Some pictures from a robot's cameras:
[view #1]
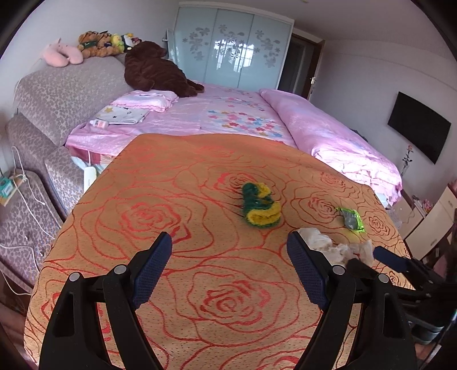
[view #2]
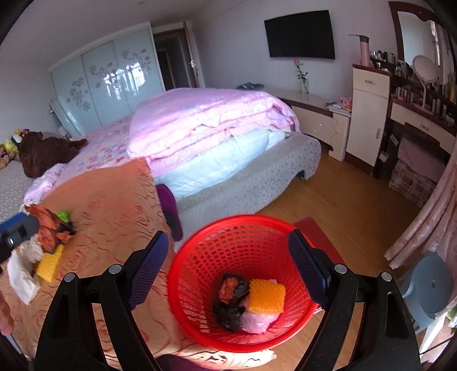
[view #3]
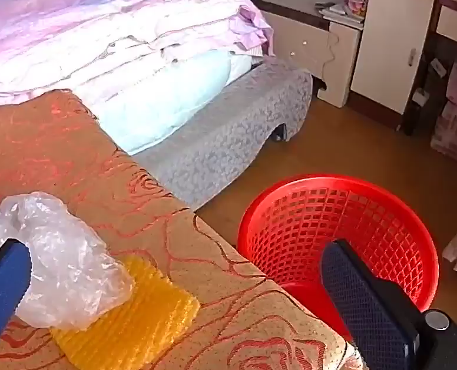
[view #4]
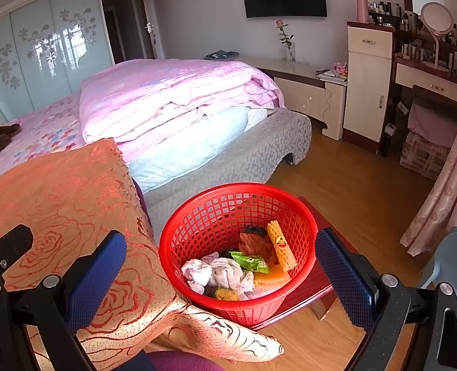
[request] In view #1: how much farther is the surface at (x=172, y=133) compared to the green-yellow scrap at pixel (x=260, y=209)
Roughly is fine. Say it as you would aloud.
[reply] Nineteen inches
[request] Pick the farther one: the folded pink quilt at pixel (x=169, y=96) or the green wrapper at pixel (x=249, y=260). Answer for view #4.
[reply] The folded pink quilt
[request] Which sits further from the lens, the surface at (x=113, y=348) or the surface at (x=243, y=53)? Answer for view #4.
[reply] The surface at (x=243, y=53)
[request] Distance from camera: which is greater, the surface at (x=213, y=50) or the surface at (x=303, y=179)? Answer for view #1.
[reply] The surface at (x=213, y=50)
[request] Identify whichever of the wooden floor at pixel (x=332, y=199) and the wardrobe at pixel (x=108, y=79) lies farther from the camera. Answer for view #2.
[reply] The wardrobe
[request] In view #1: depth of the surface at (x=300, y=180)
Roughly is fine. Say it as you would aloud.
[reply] Twelve inches
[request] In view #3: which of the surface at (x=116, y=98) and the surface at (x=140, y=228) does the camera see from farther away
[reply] The surface at (x=116, y=98)
